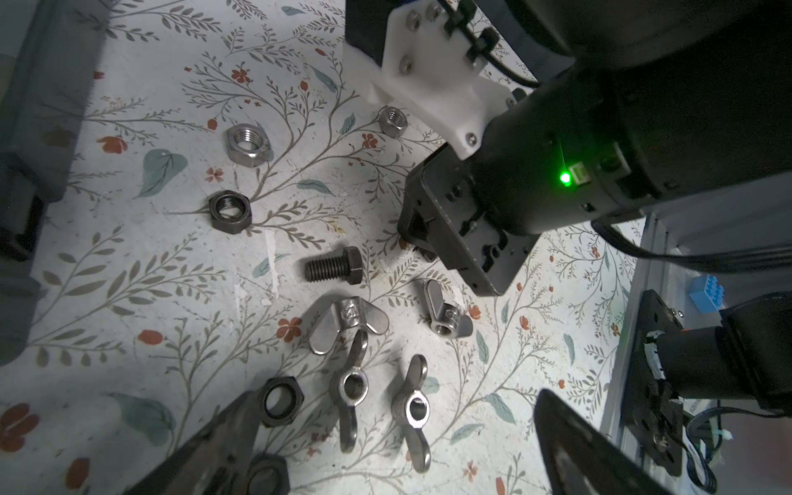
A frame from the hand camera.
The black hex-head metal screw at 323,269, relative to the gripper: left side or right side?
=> left
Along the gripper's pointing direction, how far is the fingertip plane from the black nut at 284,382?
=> 3.6 centimeters
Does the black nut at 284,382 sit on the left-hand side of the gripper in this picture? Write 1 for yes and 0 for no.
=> 1
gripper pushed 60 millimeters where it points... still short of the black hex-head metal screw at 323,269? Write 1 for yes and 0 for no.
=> 1
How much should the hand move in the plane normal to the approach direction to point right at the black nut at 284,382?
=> 5.5 centimeters to the left; 3.2 centimeters down
